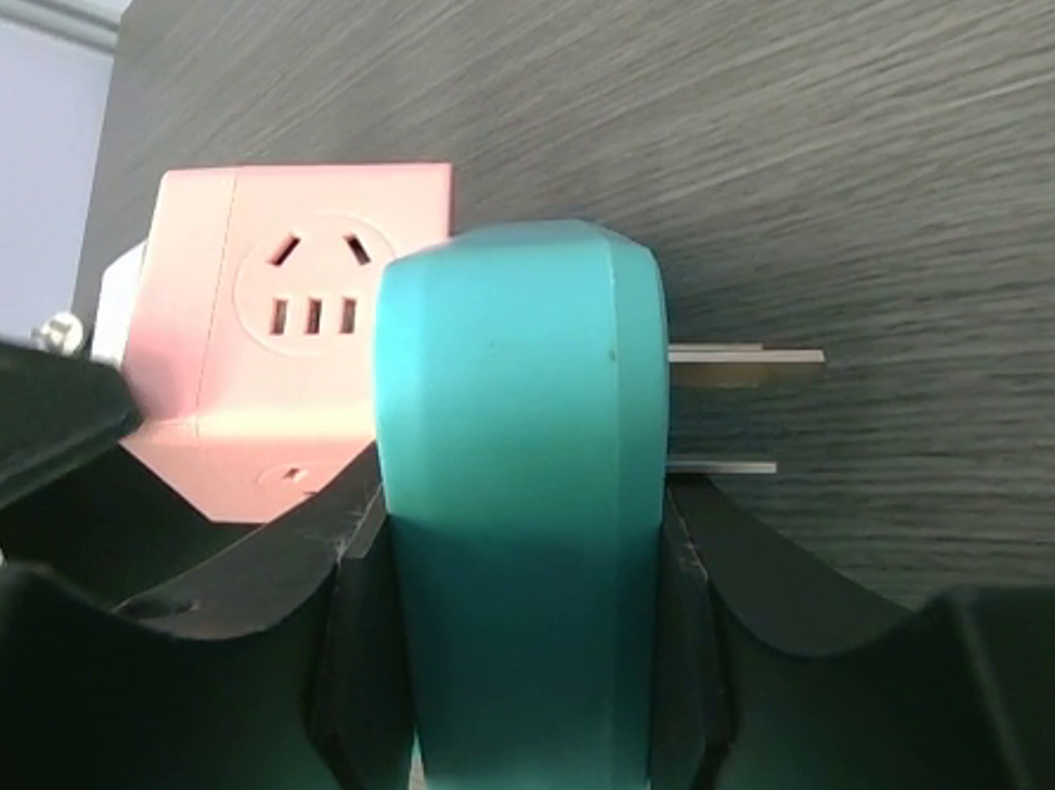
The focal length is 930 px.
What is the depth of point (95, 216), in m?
0.69
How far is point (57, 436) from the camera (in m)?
0.15
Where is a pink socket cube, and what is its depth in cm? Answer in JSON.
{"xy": [249, 341], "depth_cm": 16.5}
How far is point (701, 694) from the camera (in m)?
0.08
